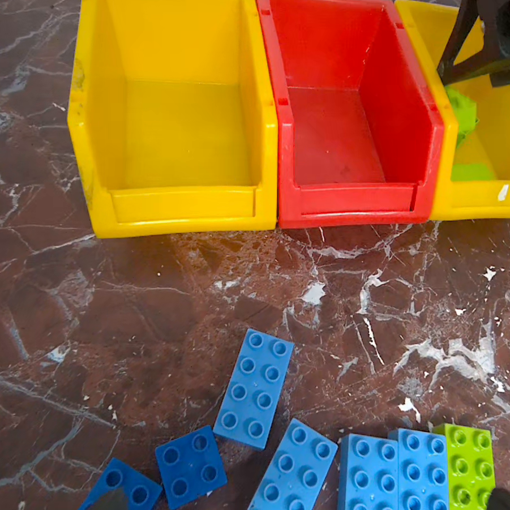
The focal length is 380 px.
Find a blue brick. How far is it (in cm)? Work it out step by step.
Location: (282, 504)
Opposite edges: (263, 478), (314, 503)
Size in the image = sqrt((314 - 263)^2 + (503 - 478)^2) = 57 px
True size ≈ 3.2 cm
Depth = focal length * true size / size in the image = 380 * 3.2 / 57 = 21.3 cm
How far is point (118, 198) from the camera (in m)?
0.243
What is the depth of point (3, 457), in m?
0.213
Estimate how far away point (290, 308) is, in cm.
28.1
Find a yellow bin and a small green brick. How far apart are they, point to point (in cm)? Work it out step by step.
Yellow bin: pixel (173, 117), depth ≈ 33.1 cm
Small green brick: pixel (471, 466), depth ≈ 23.9 cm
Offset in the image plane ≈ 32.8 cm
Depth offset = 33.1 - 23.9 = 9.2 cm
Distance = sqrt(offset in the image plane^2 + depth offset^2) = sqrt(32.8^2 + 9.2^2) = 34.1 cm
